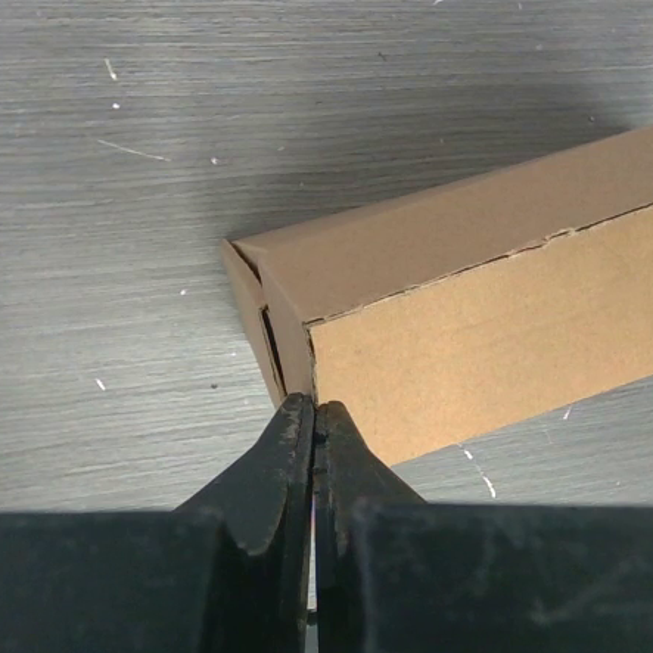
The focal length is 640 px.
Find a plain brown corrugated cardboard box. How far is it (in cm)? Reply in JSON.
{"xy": [466, 304], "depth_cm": 17.7}
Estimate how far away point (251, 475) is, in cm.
9.3
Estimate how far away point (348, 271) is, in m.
0.17
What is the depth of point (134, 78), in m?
0.32
